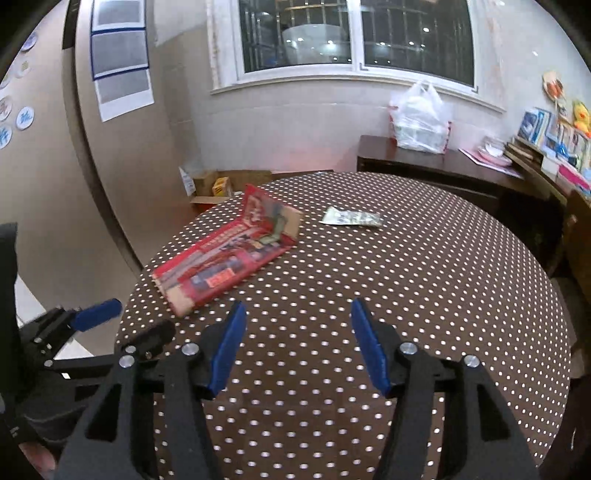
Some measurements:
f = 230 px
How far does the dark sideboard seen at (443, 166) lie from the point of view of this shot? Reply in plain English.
From where the picture was taken, the dark sideboard seen at (443, 166) is about 65.1 cm away.
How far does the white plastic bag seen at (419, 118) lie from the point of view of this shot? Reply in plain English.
From where the picture was taken, the white plastic bag seen at (419, 118) is about 69.9 cm away.
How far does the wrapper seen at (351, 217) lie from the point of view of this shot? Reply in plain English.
From where the picture was taken, the wrapper seen at (351, 217) is about 29.4 cm away.
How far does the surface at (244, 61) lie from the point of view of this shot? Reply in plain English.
From where the picture was taken, the surface at (244, 61) is about 99.0 cm away.
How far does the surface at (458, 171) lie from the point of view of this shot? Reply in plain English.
From where the picture was taken, the surface at (458, 171) is about 62.1 cm away.
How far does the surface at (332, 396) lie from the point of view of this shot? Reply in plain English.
From where the picture was taken, the surface at (332, 396) is about 13.3 cm away.
